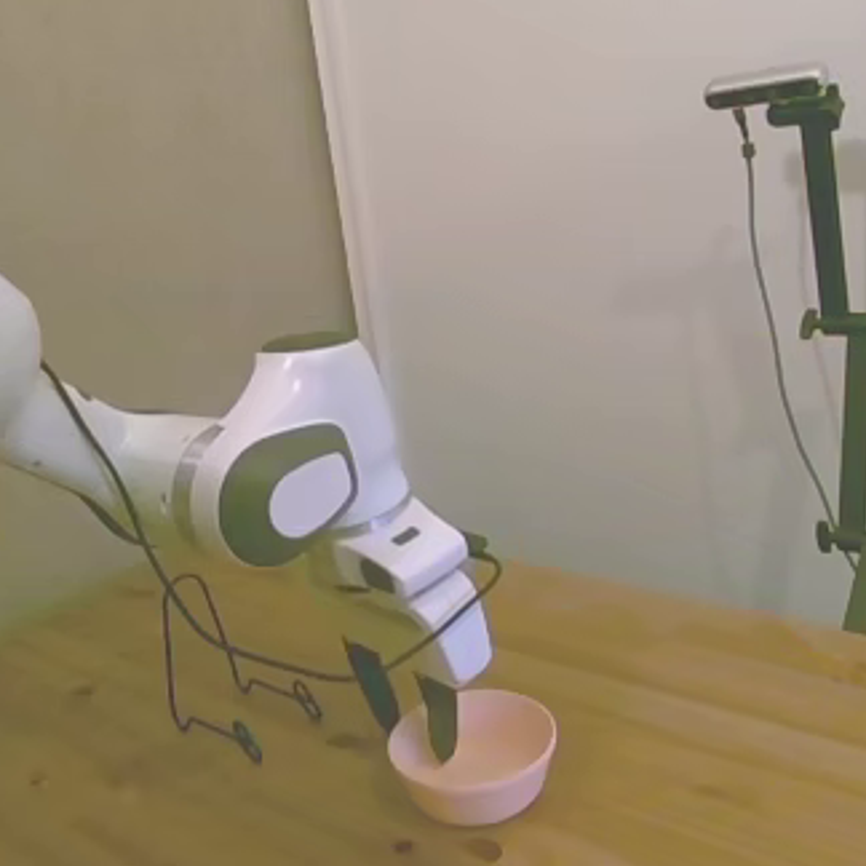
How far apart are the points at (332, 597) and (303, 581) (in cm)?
3.9
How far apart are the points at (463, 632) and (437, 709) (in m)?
0.093
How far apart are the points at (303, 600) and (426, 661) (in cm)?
15.4
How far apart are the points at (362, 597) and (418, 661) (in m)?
0.067
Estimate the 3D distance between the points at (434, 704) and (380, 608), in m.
0.084
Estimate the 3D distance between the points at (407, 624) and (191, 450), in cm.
20.4
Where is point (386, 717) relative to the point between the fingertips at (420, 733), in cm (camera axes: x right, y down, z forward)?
-2.9, -0.7, 2.1
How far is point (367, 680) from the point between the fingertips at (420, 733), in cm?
6.1
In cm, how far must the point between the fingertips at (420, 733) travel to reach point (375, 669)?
6.3
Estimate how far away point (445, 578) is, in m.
0.735
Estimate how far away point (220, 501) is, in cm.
64.6
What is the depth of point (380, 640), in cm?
79.4
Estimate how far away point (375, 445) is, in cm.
73.2
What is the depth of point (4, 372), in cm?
51.7
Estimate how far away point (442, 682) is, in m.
0.782
